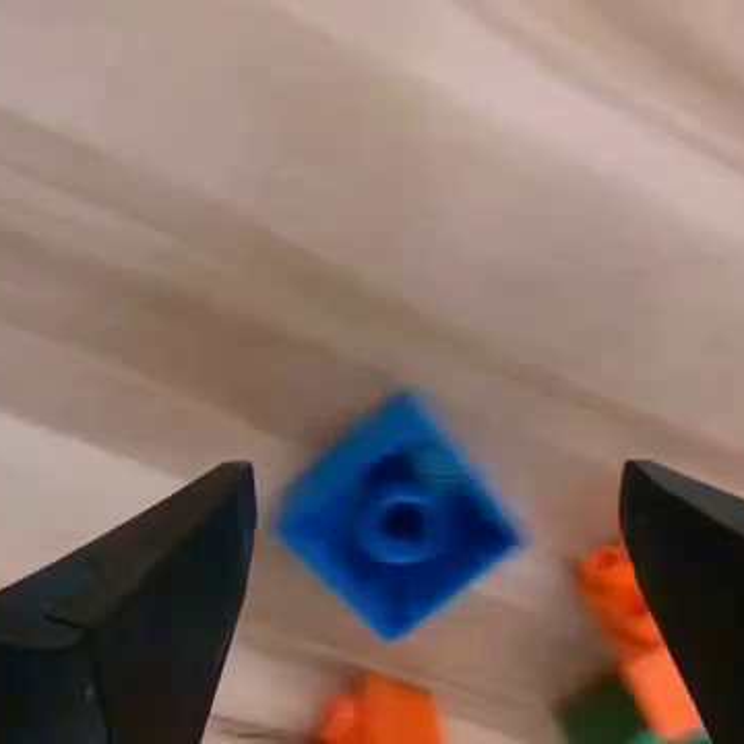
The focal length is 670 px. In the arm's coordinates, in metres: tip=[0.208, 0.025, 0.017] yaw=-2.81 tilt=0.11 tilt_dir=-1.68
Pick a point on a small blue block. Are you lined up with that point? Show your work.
Small blue block: pixel (397, 515)
Where the gripper would land: (427, 430)
Error right in the picture ~ -0.006 m
Error up in the picture ~ -0.018 m
Picture right, in the arm's axes = (cos(yaw), sin(yaw)) = (cos(-2.81), sin(-2.81)) = (-0.946, -0.326)
Picture up, in the arm's axes = (-sin(yaw), cos(yaw)) = (0.326, -0.946)
Move = error right * picture right + error up * picture up = -0.006 * (-0.946, -0.326) + (-0.018) * (0.326, -0.946) = (0.000, 0.019) m
Goal = tip + move = (0.208, 0.025) + (0.000, 0.019) = (0.208, 0.044) m
Length of the move = sqrt(0.000**2 + 0.019**2) = 0.019 m
Lined up (within 0.02 m)? 0.019 < 0.02, so yes
